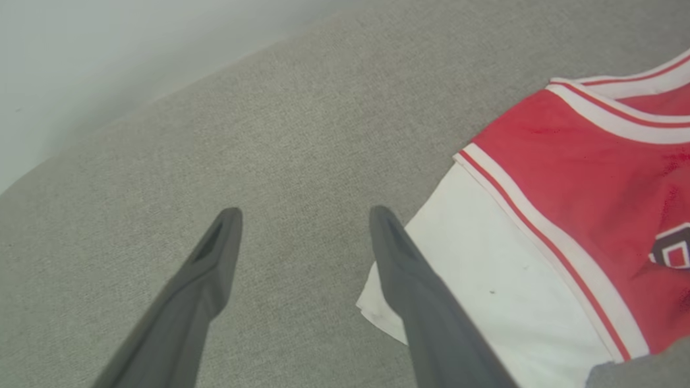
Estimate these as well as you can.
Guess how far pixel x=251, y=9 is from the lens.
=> Roughly 43.2 cm.
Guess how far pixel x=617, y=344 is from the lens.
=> Roughly 19.8 cm.
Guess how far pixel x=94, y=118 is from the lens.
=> Roughly 47.8 cm.
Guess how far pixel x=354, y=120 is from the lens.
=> Roughly 26.6 cm.
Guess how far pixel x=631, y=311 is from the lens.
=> Roughly 19.5 cm.
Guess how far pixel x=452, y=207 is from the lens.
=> Roughly 23.1 cm.
